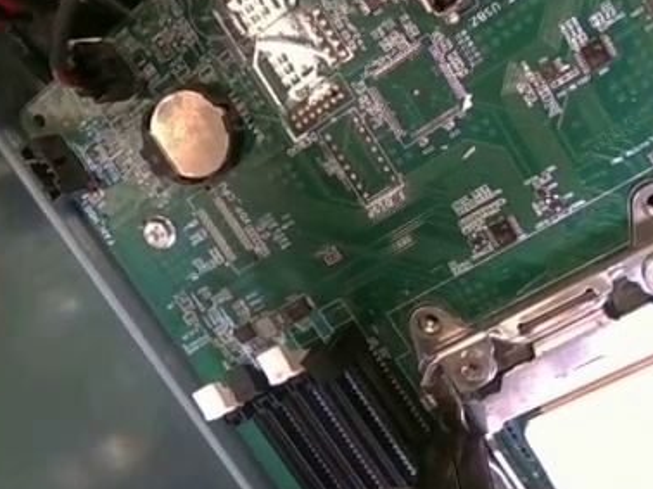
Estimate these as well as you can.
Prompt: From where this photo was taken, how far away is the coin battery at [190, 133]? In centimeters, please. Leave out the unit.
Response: 15.6

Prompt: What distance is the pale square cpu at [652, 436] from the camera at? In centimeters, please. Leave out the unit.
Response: 13.9

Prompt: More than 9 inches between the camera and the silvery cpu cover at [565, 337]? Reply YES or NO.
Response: NO

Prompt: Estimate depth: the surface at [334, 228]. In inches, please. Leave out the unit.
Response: 6.2

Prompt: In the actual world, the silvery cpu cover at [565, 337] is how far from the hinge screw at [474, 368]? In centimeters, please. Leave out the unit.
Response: 2.2

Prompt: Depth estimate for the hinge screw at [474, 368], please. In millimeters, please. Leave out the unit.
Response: 150

